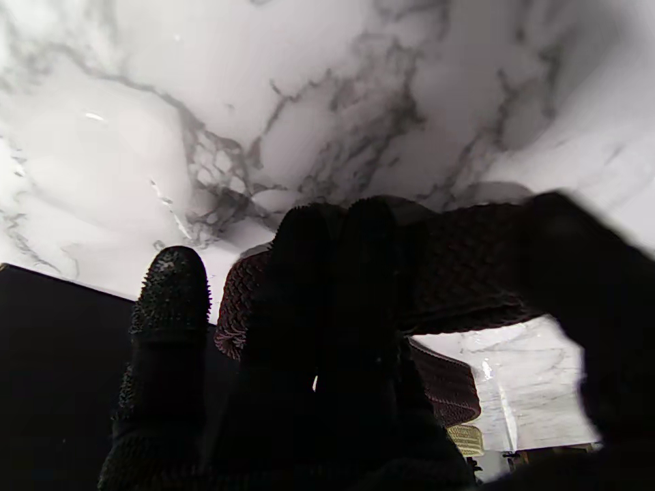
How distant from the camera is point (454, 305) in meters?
0.102

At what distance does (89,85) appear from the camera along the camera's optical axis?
0.094 metres

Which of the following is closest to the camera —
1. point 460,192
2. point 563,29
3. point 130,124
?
point 563,29

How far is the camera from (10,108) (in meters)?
0.099

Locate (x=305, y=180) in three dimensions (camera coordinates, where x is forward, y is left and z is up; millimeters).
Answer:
(123, 7, 21)

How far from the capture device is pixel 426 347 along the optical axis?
10.07 inches

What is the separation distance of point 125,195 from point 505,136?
12.4 centimetres

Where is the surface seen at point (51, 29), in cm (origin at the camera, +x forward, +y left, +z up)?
(8.3, 6.2, 4.8)

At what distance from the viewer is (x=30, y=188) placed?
0.124 m

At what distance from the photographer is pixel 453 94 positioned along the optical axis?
9.7cm

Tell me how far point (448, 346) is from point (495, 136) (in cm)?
18.5

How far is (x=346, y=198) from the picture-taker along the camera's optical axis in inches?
5.13

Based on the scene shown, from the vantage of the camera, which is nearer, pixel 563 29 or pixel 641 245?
pixel 563 29

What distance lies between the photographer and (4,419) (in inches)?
5.53

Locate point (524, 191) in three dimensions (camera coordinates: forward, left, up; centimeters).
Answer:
(12.9, -6.8, 1.8)

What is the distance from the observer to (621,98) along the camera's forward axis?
0.322ft

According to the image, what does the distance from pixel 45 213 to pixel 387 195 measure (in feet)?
0.406

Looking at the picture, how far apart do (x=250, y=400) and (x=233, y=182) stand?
0.072 metres

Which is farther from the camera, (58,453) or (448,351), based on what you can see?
(448,351)

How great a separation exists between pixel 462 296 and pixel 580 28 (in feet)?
0.223

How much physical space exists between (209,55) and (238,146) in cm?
2.7

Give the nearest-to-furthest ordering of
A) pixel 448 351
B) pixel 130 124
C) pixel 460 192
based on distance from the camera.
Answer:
pixel 130 124 < pixel 460 192 < pixel 448 351

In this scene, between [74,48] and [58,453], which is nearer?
[74,48]
